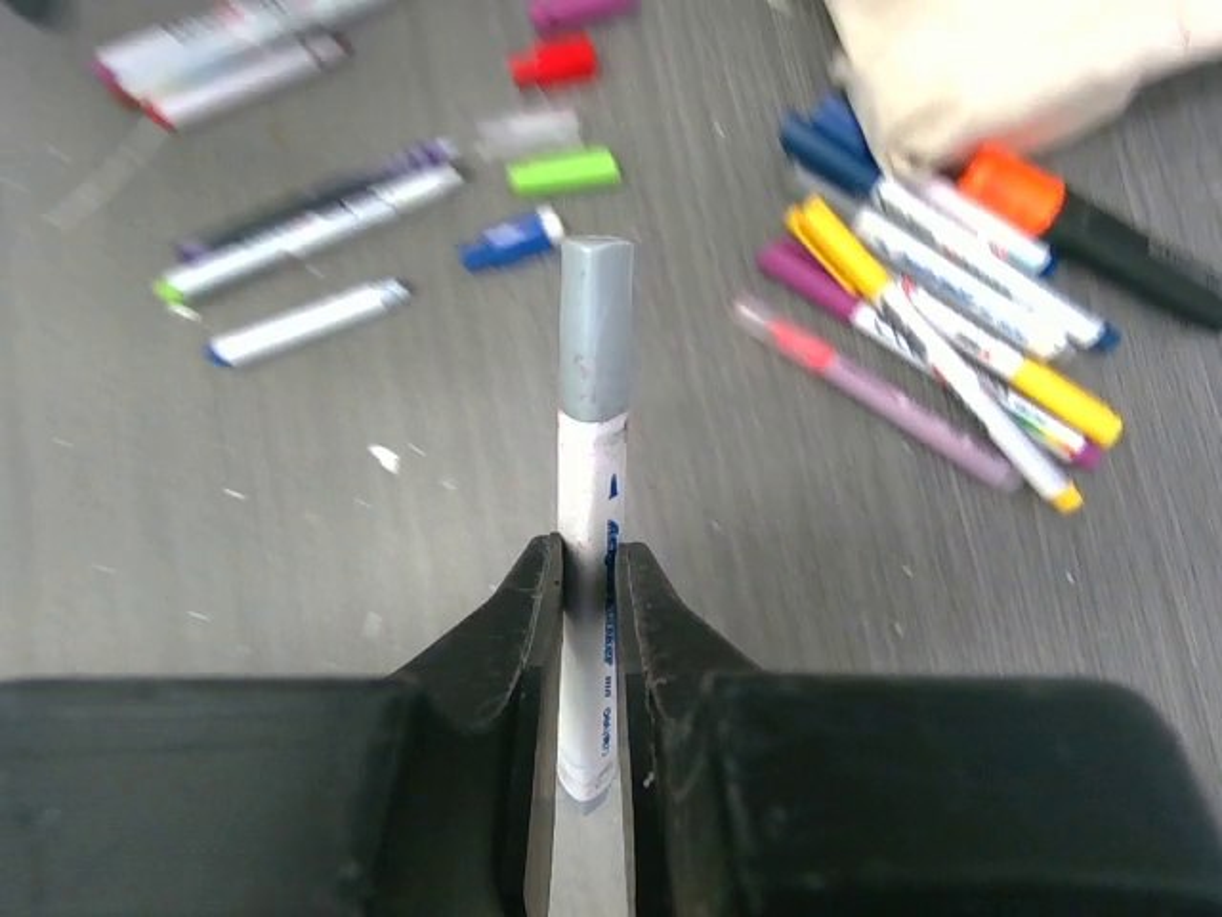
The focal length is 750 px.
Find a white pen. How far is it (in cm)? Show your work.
Location: (379, 205)
Edge pixels: (158, 296), (458, 171)
Span in the image = √((458 − 158)² + (296 − 171)²) = 325 px
True span ≈ 13.1 cm
Depth = focal length × true span / span in the image = 750 × 13.1 / 325 = 30.2 cm
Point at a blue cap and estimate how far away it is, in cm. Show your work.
Location: (804, 144)
Edge pixels: (782, 128), (871, 186)
Span in the image = √((871 − 782)² + (186 − 128)²) = 106 px
True span ≈ 3.9 cm
Depth = focal length × true span / span in the image = 750 × 3.9 / 106 = 27.6 cm
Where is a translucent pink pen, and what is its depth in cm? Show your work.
Location: (757, 319)
Edge pixels: (733, 303), (1019, 484)
Span in the image = √((1019 − 733)² + (484 − 303)²) = 338 px
True span ≈ 12.4 cm
Depth = focal length × true span / span in the image = 750 × 12.4 / 338 = 27.5 cm
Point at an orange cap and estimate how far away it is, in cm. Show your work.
Location: (1016, 190)
Edge pixels: (970, 161), (1056, 214)
Span in the image = √((1056 − 970)² + (214 − 161)²) = 101 px
True span ≈ 3.5 cm
Depth = focal length × true span / span in the image = 750 × 3.5 / 101 = 26.0 cm
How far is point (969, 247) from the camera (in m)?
0.265
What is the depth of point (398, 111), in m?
0.307
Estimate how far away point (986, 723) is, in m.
0.033
